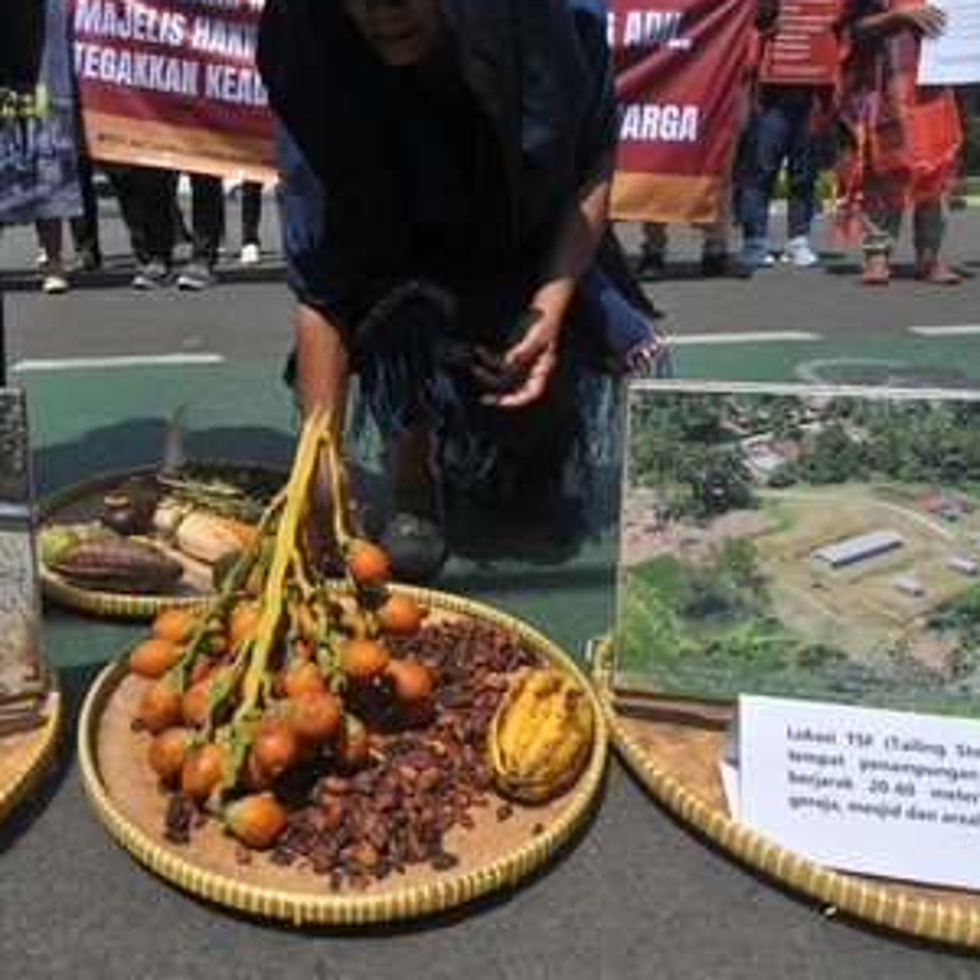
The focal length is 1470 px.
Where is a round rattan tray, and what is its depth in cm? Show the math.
Location: (308, 890)
Edges: (93, 805), (583, 818)
Size in pixels = sqrt((583 - 93)^2 + (818 - 805)^2) = 490 px
Real size: about 49.6 cm
Distance = focal length * real size / size in pixels = 1470 * 49.6 / 490 = 148.8 cm
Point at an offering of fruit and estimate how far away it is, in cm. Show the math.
Location: (279, 658)
Edges: (220, 815), (328, 419)
Size in pixels = sqrt((328 - 220)^2 + (815 - 419)^2) = 410 px
Real size: about 43.0 cm
Distance = focal length * real size / size in pixels = 1470 * 43.0 / 410 = 154.2 cm
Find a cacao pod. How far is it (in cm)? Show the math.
Location: (540, 736)
Edges: (517, 798), (563, 671)
Size in pixels = sqrt((563 - 517)^2 + (798 - 671)^2) = 135 px
Real size: about 14.4 cm
Distance = focal length * real size / size in pixels = 1470 * 14.4 / 135 = 156.8 cm
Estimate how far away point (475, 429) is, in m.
2.251
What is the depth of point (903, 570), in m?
1.574
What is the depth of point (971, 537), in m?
1.552
